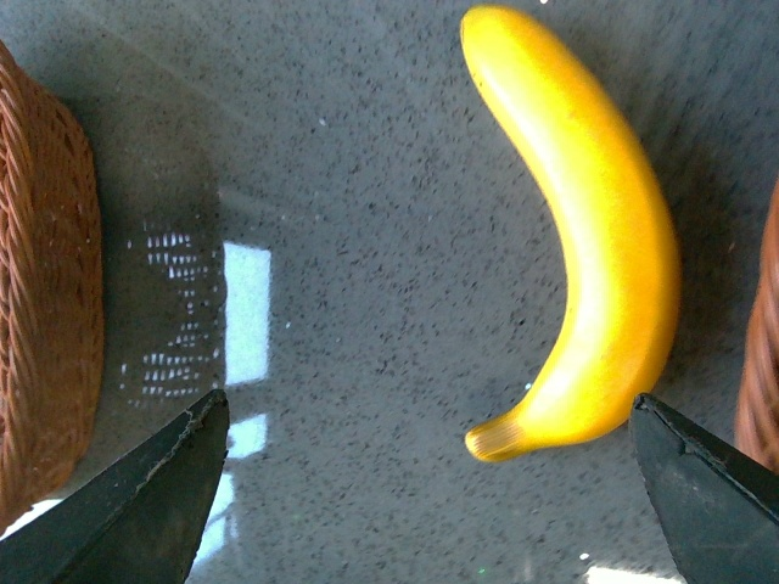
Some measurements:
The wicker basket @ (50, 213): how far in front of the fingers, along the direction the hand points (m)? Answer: 0.160 metres
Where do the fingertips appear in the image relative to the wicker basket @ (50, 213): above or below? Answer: below
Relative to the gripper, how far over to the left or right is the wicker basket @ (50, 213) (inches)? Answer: 7.2 inches left
